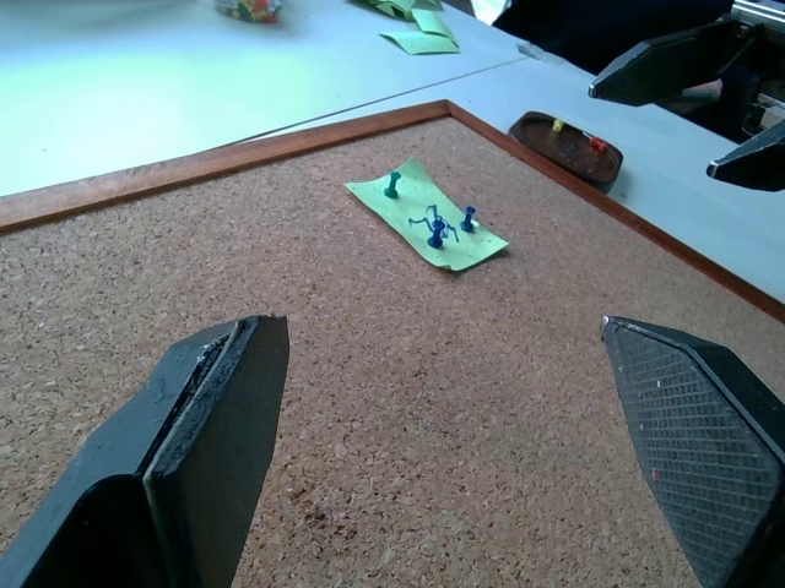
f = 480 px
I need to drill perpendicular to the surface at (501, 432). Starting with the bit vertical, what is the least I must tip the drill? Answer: 1°.
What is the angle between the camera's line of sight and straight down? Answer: 48°.
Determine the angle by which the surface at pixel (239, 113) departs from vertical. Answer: 90°.
